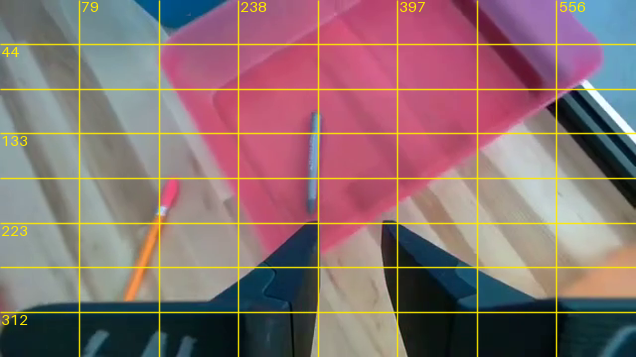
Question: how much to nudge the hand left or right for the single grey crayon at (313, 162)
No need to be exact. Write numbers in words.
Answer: Left: two centimetres.

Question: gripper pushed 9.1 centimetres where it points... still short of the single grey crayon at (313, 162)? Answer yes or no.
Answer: Yes.

